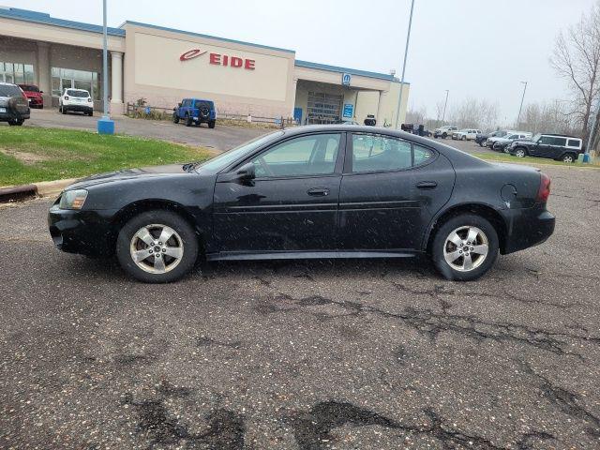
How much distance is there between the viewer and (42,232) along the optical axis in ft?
19.0

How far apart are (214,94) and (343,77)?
43.7 ft

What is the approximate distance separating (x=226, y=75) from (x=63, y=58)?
1337cm

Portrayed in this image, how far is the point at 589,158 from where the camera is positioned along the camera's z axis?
30.5 m

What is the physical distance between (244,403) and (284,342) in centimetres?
76

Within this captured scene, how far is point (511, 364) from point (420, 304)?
1059mm

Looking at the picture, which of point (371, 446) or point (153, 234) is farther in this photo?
point (153, 234)

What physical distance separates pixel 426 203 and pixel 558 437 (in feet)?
8.36

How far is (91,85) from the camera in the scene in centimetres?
4069

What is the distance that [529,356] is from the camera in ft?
11.1

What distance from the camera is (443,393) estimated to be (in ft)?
9.44

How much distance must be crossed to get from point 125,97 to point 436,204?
37197 mm

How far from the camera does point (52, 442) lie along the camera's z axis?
2293 millimetres

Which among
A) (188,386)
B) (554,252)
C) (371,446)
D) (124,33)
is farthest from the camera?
(124,33)

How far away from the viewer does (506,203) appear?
4.78m

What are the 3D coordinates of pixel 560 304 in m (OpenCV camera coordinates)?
(2.40, 0.73, 4.41)

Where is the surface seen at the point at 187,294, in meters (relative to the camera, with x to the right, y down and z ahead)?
(-0.98, 0.61, 4.19)

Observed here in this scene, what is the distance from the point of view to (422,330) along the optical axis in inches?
145

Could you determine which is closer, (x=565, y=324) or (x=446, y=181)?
(x=565, y=324)

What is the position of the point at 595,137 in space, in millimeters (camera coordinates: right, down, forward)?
(22675, -6720, 36688)

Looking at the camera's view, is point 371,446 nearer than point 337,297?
Yes

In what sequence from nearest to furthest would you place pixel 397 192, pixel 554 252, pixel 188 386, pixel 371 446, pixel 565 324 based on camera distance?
pixel 371 446 → pixel 188 386 → pixel 565 324 → pixel 397 192 → pixel 554 252

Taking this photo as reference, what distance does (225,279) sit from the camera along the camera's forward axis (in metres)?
4.59
